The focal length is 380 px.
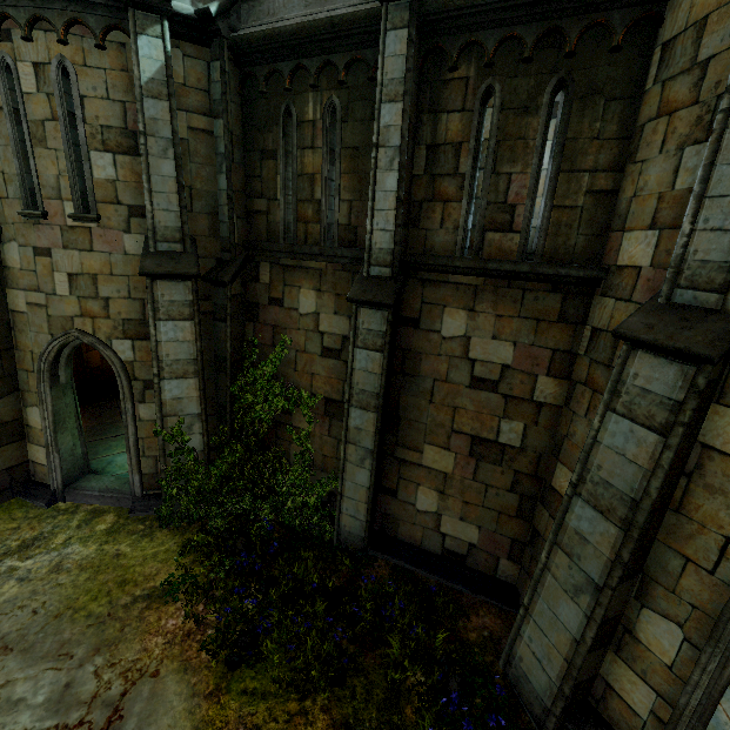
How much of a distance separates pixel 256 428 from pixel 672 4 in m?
9.24

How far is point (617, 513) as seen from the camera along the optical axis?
4.27 meters

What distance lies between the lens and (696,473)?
407 centimetres

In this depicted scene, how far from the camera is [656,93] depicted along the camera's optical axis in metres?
4.58

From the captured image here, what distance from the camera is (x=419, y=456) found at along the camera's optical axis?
729 cm

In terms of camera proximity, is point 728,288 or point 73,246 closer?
point 728,288

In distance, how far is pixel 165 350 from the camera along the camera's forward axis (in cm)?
754

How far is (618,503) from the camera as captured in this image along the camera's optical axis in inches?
168

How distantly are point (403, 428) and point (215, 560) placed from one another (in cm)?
420

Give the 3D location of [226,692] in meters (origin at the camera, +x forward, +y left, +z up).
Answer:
(5.27, 1.91, -4.52)

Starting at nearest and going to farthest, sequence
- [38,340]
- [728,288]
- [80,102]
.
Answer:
[728,288] → [80,102] → [38,340]

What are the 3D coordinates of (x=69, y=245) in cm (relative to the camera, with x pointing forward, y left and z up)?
(734, 572, 233)

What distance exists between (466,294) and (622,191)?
252cm

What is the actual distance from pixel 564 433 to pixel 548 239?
3037mm

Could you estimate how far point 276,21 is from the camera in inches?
255

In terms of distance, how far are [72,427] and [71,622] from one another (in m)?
4.34

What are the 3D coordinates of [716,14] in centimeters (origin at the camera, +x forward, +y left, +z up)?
(387, -370, 368)

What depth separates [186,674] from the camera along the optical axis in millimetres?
5461

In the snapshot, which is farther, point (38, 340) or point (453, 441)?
point (38, 340)

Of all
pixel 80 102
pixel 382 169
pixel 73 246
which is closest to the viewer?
pixel 382 169

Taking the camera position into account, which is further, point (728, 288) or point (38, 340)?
point (38, 340)

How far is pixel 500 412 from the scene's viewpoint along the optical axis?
6.47 m

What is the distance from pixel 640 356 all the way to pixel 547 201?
2772 mm
